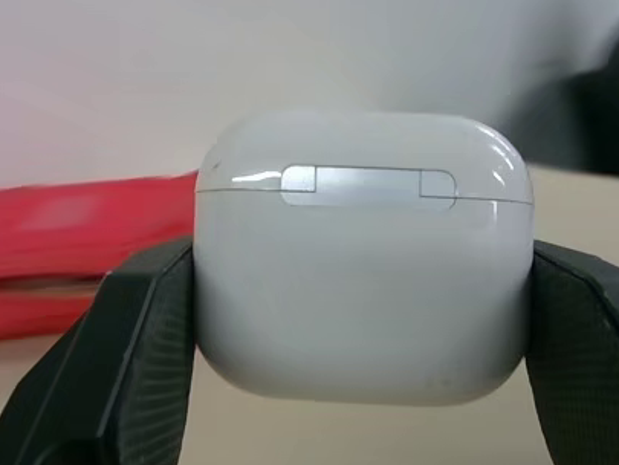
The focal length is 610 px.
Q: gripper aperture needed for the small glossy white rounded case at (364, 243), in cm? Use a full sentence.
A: Side to side, the width of the small glossy white rounded case at (364, 243) is about 5.1 cm.
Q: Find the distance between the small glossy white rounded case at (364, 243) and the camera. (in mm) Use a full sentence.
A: The small glossy white rounded case at (364, 243) lies at roughly 87 mm from the camera.
